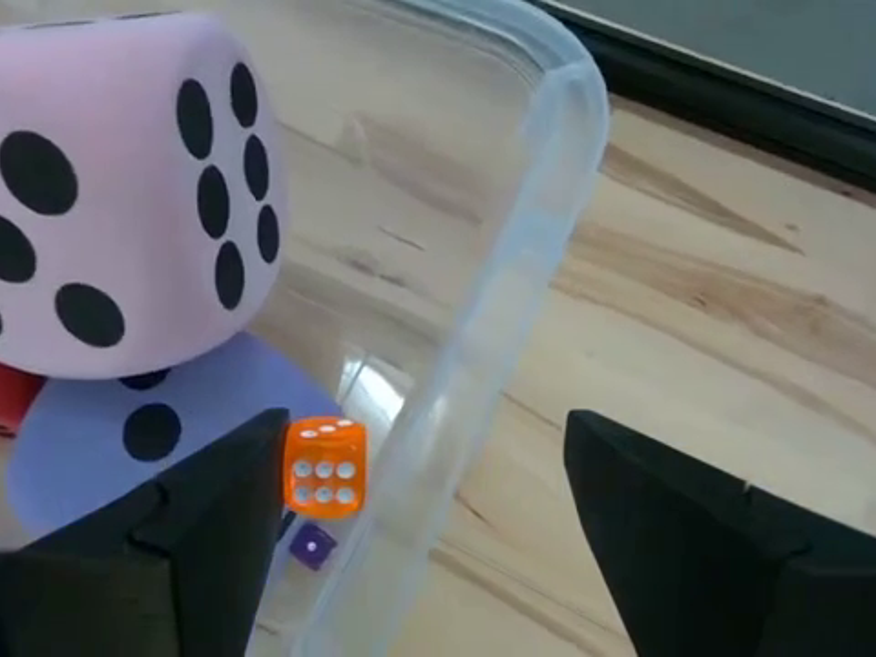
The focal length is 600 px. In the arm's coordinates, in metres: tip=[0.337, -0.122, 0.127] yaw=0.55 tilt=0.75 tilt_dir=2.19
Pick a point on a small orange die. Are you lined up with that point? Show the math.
Small orange die: at (325, 462)
Spot straight below the gripper: (422, 506)
Error right in the image ≈ -0.019 m
Error up in the image ≈ -0.007 m (measured in the arm's xy plane; from this camera angle, the point appears above the landing spot)
Image right, in the arm's axes = (cos(yaw), sin(yaw)) = (cos(0.55), sin(0.55)) = (0.853, 0.523)
Image up, in the arm's axes = (-sin(yaw), cos(yaw)) = (-0.523, 0.853)
Move = error right × image right + error up × image up = -0.019 × (0.853, 0.523) + (-0.007) × (-0.523, 0.853) = (-0.013, -0.016) m
New position = tip + move = (0.337, -0.122) + (-0.013, -0.016) = (0.324, -0.138) m
Distance to move = √((-0.013)² + (-0.016)²) = 0.021 m
Lined up (within 0.02 m)? 0.021 ≥ 0.02, so no
